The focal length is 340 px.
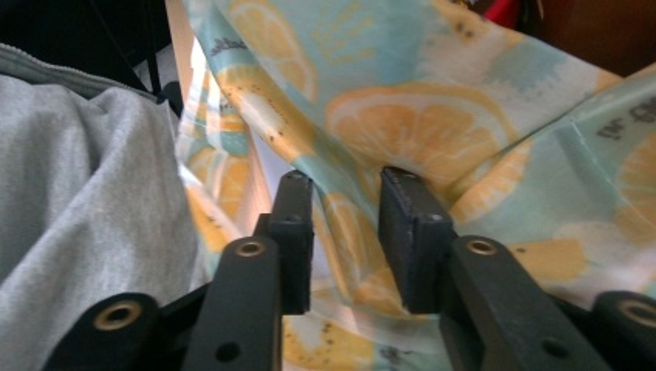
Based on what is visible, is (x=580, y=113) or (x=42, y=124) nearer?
(x=580, y=113)

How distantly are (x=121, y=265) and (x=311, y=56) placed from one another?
0.138 m

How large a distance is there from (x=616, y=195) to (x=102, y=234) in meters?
0.197

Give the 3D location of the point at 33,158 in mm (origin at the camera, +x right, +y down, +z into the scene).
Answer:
(-159, -15, 180)

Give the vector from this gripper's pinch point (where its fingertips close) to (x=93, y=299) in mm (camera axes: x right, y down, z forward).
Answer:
(-121, 48, 48)

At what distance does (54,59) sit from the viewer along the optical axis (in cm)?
36.0

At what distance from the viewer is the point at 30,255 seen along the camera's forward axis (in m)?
0.147

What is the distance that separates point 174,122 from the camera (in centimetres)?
26.3

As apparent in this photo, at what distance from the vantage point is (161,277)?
17.5cm

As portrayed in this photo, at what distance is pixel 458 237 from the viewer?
0.075m

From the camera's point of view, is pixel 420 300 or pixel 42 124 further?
pixel 42 124

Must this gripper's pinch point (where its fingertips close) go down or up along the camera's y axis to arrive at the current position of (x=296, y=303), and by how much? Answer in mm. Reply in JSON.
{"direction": "down", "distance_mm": 21}

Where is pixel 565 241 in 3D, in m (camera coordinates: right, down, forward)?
(0.061, 0.015, 0.085)

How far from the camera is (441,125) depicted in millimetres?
98

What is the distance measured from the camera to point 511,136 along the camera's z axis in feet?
0.274

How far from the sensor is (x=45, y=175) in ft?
0.605

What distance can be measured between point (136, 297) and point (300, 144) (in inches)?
2.20

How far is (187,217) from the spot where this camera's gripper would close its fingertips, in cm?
13.7

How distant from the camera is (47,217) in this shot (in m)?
0.179

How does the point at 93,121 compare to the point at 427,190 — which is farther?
the point at 93,121

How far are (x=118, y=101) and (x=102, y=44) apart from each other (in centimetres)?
19.6

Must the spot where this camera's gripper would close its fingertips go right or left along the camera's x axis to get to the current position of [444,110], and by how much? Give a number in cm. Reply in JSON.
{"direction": "right", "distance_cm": 2.7}

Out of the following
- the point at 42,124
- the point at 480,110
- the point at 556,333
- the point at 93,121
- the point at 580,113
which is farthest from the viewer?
the point at 93,121

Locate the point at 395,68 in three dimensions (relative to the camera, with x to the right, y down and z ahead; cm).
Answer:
(2.0, -3.3, 9.6)

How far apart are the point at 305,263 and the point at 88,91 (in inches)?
13.45

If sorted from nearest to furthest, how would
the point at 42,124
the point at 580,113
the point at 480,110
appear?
1. the point at 580,113
2. the point at 480,110
3. the point at 42,124

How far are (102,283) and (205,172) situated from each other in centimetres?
7.2
